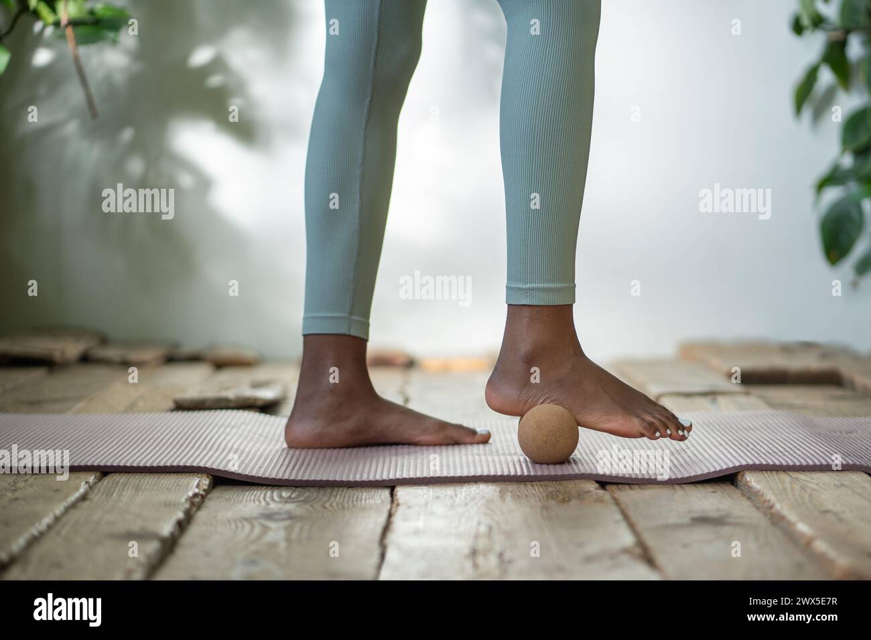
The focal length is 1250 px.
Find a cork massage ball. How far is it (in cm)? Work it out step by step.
Pixel: (548, 434)
Opposite edges: (533, 407), (563, 462)
Span in pixels = sqrt((563 - 533)^2 + (462 - 407)^2) = 63 px
Physical span ≈ 6.7 cm
Distance from the camera = focal length * physical span / span in pixels = 1250 * 6.7 / 63 = 132.9 cm
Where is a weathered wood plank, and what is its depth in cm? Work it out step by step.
Pixel: (510, 533)
Opposite edges: (388, 530), (636, 541)
Span in pixels = sqrt((636 - 388)^2 + (541 - 530)^2) = 248 px
Physical span ≈ 22.7 cm
Distance from the camera = focal length * physical span / span in pixels = 1250 * 22.7 / 248 = 114.4 cm
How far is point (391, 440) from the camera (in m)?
1.442
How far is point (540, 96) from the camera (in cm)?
135.2
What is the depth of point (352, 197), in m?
1.386
